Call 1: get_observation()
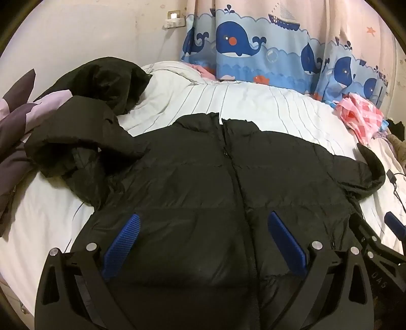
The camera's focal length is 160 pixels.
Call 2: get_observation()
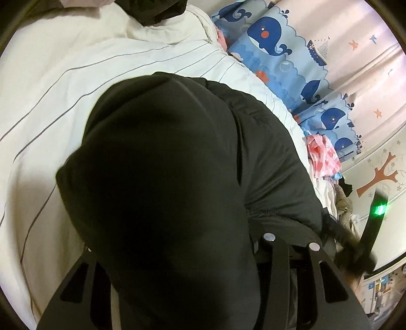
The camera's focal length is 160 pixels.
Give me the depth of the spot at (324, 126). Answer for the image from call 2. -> Approx. 32.4 in.
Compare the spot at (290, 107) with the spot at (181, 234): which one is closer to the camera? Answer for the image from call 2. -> The spot at (181, 234).
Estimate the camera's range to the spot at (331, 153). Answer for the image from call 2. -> Approx. 33.0 in.
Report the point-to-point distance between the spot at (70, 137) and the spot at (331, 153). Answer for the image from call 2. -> Approx. 50.4 in.
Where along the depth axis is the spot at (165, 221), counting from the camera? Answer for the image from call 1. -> Approx. 7.2 in.
